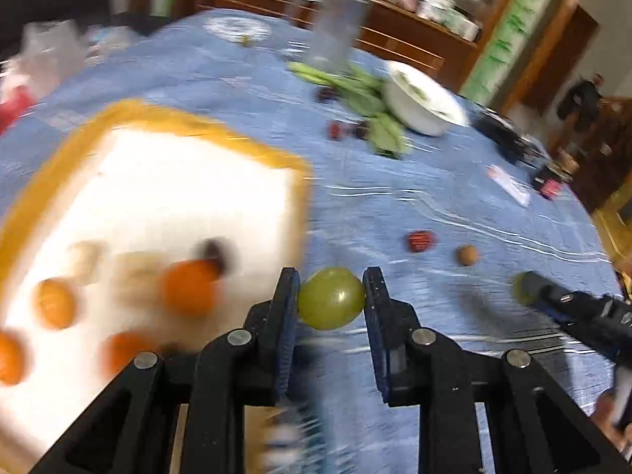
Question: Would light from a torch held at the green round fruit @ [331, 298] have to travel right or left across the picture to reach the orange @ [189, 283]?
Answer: Left

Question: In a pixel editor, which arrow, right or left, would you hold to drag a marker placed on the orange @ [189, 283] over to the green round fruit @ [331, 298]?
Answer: Right

